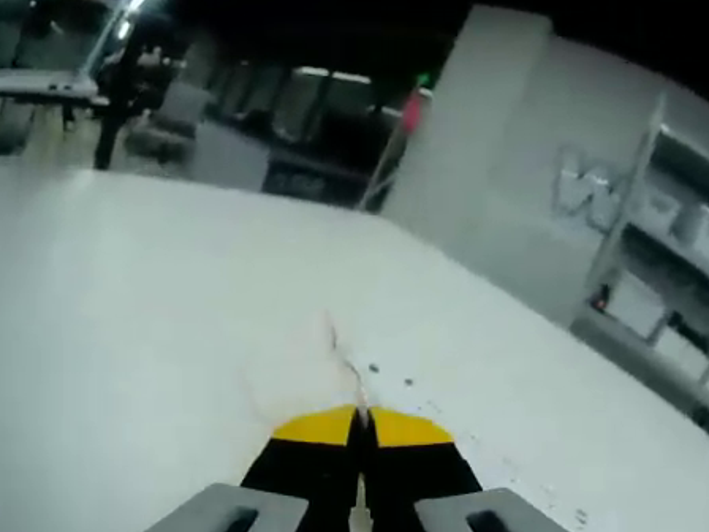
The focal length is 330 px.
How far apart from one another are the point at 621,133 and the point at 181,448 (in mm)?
2674

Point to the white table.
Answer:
[62,334]

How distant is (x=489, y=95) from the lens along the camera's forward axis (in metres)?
2.203

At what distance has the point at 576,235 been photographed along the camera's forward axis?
189.1 centimetres

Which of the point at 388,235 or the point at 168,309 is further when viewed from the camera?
the point at 388,235

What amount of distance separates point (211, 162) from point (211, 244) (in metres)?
2.171

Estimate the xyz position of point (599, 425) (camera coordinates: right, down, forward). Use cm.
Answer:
(32.7, 21.8, 32.4)

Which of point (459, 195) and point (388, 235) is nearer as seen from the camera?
point (388, 235)

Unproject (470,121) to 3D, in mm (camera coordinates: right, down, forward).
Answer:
(901, -1106, 2304)

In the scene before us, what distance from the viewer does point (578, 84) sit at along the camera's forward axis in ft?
5.913

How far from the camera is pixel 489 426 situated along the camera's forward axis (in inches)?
10.57

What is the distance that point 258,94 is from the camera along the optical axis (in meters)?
3.543

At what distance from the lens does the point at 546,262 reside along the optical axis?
2038mm

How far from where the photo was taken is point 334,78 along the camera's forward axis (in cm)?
326.7

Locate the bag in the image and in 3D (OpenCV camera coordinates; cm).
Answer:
(318, 368), at (-2.9, 8.4, 26.5)

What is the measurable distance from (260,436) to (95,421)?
0.099m

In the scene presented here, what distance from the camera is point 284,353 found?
0.865 feet

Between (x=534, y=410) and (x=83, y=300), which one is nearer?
(x=83, y=300)

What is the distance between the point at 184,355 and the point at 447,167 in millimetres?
2504
